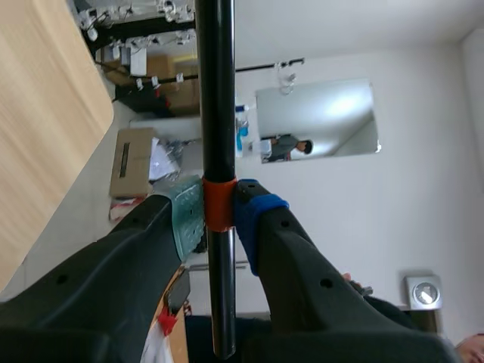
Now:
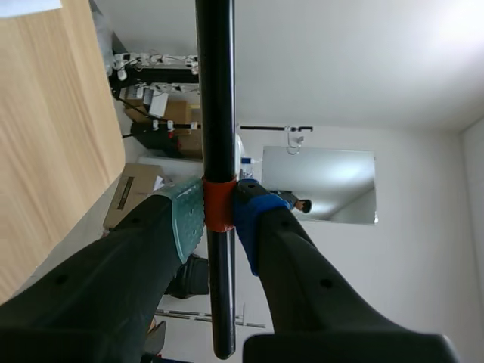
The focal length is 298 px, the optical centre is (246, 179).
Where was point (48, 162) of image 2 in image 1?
[29, 113]
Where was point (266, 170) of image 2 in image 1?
[261, 115]
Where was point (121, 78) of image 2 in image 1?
[92, 38]
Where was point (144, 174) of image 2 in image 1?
[139, 138]
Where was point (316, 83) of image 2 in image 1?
[301, 11]
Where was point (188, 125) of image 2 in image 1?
[174, 79]
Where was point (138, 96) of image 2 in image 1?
[115, 56]
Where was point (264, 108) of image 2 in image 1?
[249, 49]
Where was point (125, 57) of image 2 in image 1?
[91, 14]
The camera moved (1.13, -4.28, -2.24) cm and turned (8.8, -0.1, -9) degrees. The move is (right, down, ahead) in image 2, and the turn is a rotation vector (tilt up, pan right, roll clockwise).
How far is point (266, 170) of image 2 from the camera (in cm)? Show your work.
In image 1: (261, 115)
Lens distortion: small
Without the rotation = (261, 115) rotated by (-8.8, 0.1, 9) degrees = (267, 165)
Parallax in y = 165 - 170 = -5 px, too small to triangulate
Estimated depth ≈ 239.5 cm
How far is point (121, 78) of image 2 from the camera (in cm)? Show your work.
In image 1: (92, 38)
Lens distortion: small
Without the rotation = (92, 38) rotated by (-8.8, 0.1, 9) degrees = (121, 70)
Parallax in y = 70 - 78 = -8 px, too small to triangulate
Estimated depth ≈ 163.4 cm
